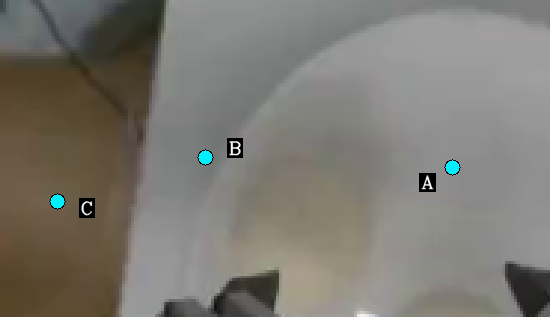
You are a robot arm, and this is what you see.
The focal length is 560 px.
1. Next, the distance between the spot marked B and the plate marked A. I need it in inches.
Close to 5.8in.
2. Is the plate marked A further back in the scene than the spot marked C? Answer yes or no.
no
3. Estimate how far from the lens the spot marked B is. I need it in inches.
About 13.3in from the camera.
